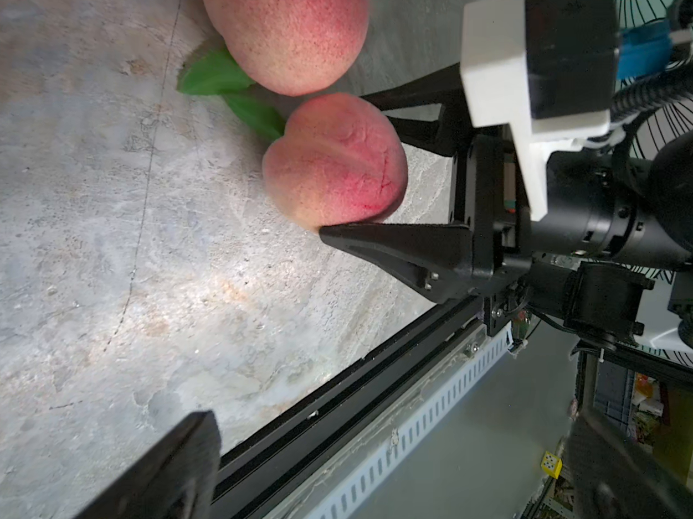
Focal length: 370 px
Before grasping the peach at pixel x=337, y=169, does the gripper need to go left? Yes.
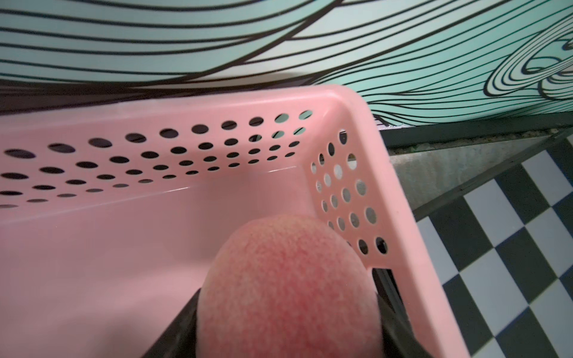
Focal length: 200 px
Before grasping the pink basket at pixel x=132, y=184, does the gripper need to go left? Yes.
